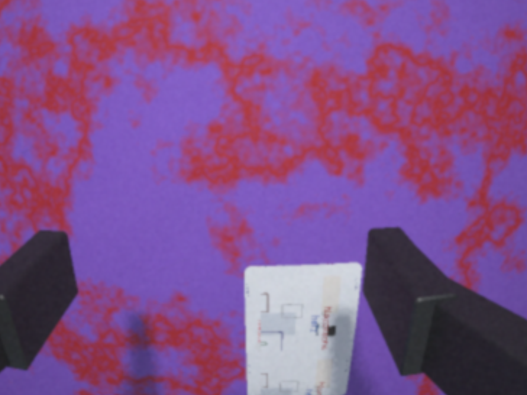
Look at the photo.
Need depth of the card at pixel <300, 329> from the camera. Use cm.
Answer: 20.2 centimeters
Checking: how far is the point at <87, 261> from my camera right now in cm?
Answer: 18.9 centimeters
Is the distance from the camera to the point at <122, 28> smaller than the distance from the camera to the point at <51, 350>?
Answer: yes
